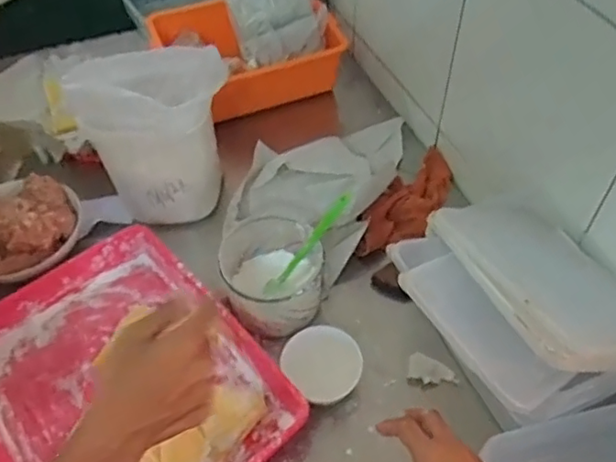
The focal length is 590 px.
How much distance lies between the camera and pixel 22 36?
1.188m

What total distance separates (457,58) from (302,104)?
0.328 m

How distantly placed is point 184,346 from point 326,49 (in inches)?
25.13

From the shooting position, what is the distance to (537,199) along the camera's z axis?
69.7 cm

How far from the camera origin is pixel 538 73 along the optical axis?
638 millimetres

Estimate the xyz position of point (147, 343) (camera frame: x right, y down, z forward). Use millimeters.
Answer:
(-129, 90, 476)

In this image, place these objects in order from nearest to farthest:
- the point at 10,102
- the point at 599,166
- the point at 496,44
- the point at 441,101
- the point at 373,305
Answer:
the point at 599,166 < the point at 496,44 < the point at 373,305 < the point at 441,101 < the point at 10,102

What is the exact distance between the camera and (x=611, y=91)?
0.557 meters

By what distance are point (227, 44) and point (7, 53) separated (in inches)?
18.74

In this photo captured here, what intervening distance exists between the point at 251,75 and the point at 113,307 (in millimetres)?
434

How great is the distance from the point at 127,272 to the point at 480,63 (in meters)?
0.535

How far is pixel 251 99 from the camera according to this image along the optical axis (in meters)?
0.981

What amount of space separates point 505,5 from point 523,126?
137 millimetres

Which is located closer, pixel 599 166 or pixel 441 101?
pixel 599 166

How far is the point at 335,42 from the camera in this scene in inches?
39.16

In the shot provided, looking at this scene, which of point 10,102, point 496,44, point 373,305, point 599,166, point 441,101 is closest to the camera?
point 599,166

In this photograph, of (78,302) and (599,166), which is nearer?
(599,166)

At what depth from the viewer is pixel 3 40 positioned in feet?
3.868

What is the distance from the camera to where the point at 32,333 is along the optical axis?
2.421 feet

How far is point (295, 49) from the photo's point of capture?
0.978 metres

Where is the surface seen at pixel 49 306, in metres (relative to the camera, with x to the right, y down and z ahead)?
(-0.326, 0.095, 0.754)

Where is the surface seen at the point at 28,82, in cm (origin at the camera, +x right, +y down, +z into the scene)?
(-46.2, -24.5, 99.1)
